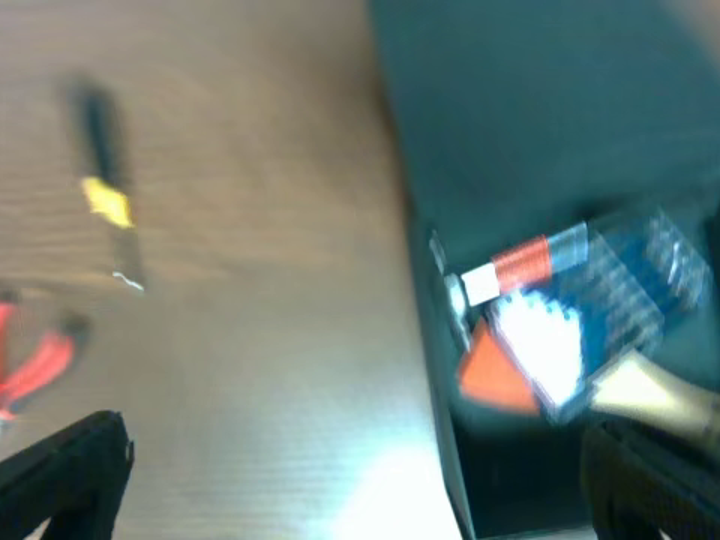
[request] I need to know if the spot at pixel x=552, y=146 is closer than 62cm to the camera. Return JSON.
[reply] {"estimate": true}
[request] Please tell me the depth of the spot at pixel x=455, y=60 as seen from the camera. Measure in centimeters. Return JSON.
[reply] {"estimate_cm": 32.7}
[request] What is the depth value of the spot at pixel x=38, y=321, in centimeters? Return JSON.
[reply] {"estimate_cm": 34.7}
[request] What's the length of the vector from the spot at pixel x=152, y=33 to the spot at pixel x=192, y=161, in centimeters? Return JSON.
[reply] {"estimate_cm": 10.4}
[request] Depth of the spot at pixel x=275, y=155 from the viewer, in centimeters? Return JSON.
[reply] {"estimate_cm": 35.1}
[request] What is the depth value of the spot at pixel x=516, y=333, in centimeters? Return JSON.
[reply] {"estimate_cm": 30.7}
